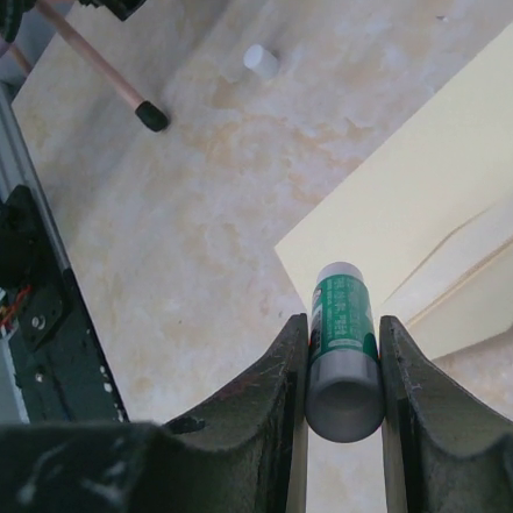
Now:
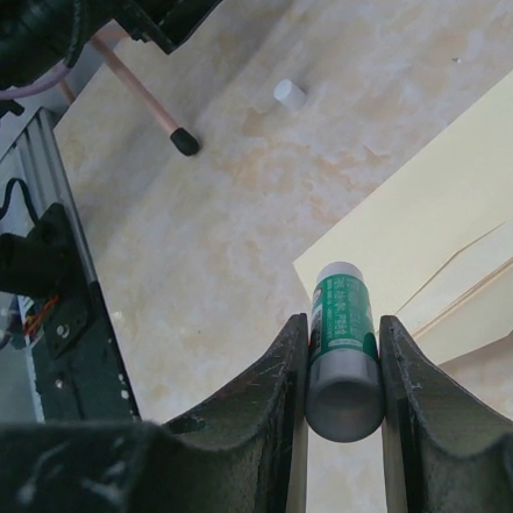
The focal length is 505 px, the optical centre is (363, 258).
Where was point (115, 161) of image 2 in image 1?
[80, 138]
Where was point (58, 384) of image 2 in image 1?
[38, 378]
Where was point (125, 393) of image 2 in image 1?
[108, 386]
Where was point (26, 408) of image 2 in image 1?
[7, 403]
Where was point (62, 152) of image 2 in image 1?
[22, 129]
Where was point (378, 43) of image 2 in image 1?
[355, 0]
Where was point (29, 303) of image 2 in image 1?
[1, 293]
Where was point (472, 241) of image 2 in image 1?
[466, 222]
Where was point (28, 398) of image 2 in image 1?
[9, 392]
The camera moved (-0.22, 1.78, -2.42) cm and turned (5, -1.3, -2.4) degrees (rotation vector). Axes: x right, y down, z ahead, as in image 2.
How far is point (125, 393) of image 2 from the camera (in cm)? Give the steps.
Same point in image 1: (108, 386)
Lens distortion: small
Without the rotation = (108, 386) rotated by (-5, 1.3, 2.4) degrees = (110, 421)
Parallax in y = 421 − 393 = 28 px
Pixels from centre = 421 − 258 = 163 px
Depth = (focal length × move down − pixels from centre × move ahead) / parallax = (505 × 1.78 − 163 × (-2.42)) / 28 = (898.9 − (-394.46)) / 28 = 1293.36 / 28 = 46.2 cm
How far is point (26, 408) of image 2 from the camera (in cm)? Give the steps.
Same point in image 1: (7, 403)
Lens distortion: too large to triangulate
Depth ≈ 53.3 cm
